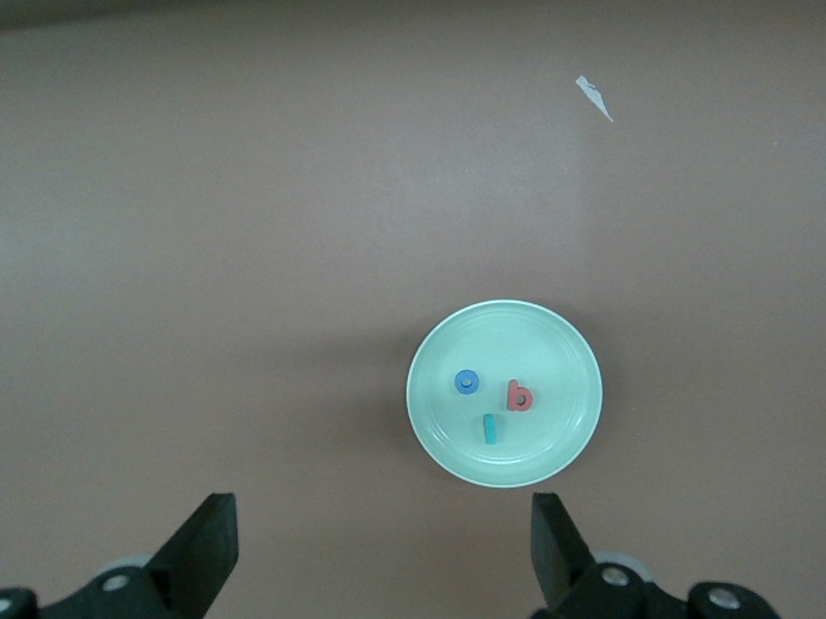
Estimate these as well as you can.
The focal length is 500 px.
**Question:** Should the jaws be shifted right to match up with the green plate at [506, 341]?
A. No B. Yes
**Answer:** B

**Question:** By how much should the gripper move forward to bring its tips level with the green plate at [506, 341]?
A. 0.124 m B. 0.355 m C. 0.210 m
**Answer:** B

